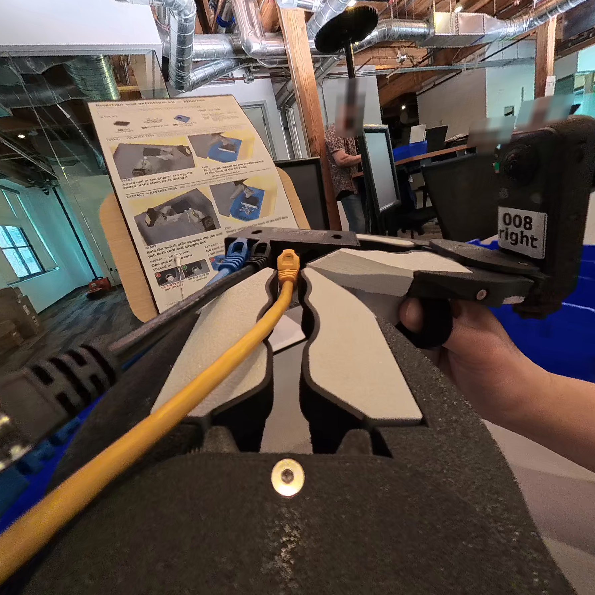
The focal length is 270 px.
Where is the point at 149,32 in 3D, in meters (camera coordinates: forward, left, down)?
(2.054, 1.195, -2.131)

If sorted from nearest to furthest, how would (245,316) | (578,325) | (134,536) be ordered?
(134,536)
(245,316)
(578,325)

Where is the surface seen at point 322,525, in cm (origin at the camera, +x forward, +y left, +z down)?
(4.5, -0.4, 3.7)

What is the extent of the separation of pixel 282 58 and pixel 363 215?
1.953 meters

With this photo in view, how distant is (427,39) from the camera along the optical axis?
378.7 centimetres

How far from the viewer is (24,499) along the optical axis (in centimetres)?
26.8

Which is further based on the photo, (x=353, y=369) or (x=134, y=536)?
(x=353, y=369)

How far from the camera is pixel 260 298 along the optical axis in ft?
0.342

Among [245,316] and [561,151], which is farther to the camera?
[561,151]

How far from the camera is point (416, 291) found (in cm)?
14.6

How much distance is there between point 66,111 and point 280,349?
505.3cm

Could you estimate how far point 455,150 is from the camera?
2345 millimetres

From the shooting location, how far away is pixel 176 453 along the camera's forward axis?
5.7 cm

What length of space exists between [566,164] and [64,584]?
0.779ft

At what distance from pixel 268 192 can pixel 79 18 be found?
2764 millimetres

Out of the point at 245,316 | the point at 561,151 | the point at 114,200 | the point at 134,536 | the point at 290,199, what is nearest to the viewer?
the point at 134,536

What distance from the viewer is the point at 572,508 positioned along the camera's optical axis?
21.5cm

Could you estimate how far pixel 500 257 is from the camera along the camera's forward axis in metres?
0.184

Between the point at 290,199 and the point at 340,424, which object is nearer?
the point at 340,424

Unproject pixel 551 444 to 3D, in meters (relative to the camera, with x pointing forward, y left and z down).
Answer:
(0.180, -0.161, 0.093)

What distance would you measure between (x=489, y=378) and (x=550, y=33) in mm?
7068

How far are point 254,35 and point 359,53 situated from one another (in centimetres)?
300.1

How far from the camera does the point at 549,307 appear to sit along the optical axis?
7.40 inches
